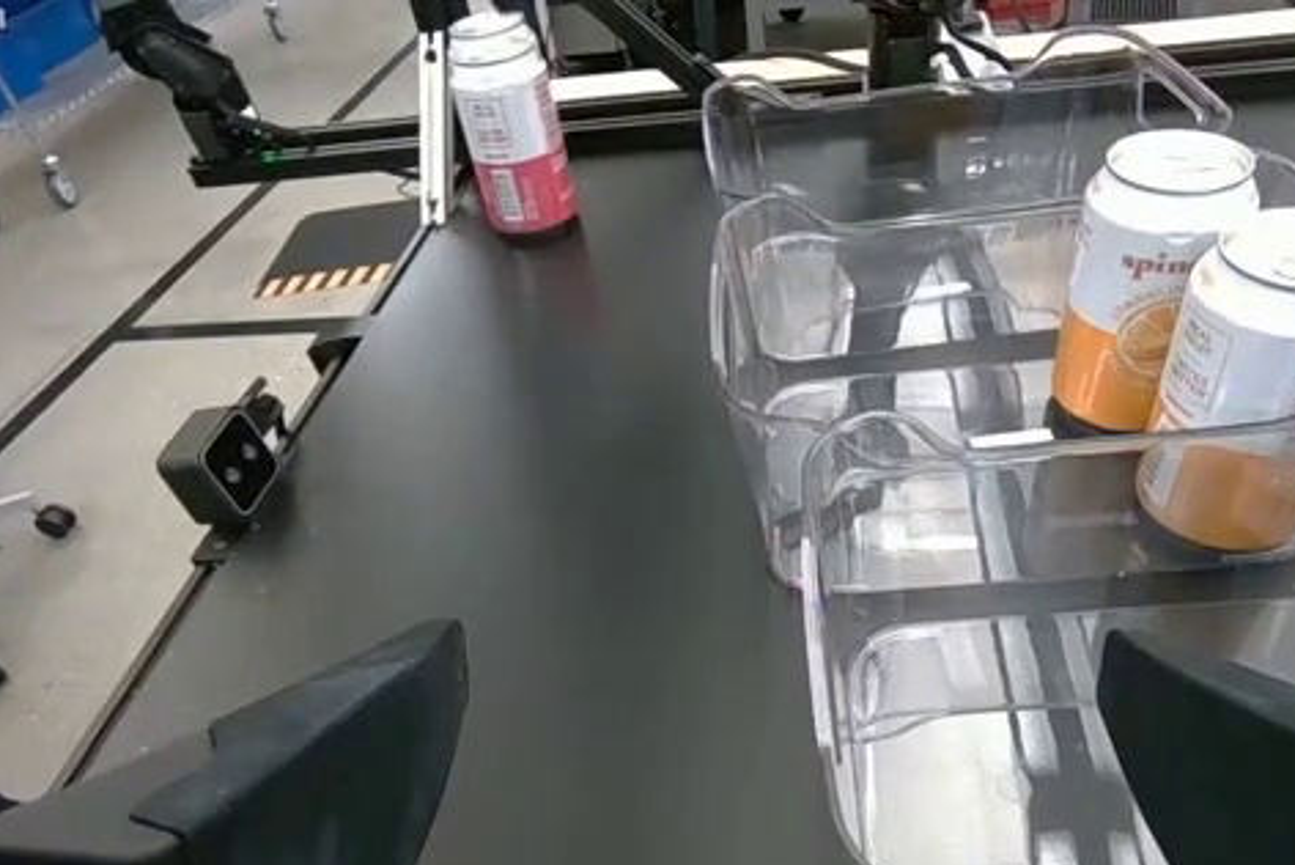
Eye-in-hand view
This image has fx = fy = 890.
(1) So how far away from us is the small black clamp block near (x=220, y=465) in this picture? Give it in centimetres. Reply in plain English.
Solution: Seen from the camera, the small black clamp block near (x=220, y=465) lies at a depth of 44.3 cm.
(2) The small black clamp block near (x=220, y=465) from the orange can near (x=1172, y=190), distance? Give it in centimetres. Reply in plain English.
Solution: Between the small black clamp block near (x=220, y=465) and the orange can near (x=1172, y=190), the distance is 44.6 cm.
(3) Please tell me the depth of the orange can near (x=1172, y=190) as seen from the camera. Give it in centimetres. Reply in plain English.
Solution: Relative to the camera, the orange can near (x=1172, y=190) sits at a depth of 34.2 cm.
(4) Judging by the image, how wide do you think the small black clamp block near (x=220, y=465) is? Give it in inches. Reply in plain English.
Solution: Side to side, the width of the small black clamp block near (x=220, y=465) is about 2.1 in.
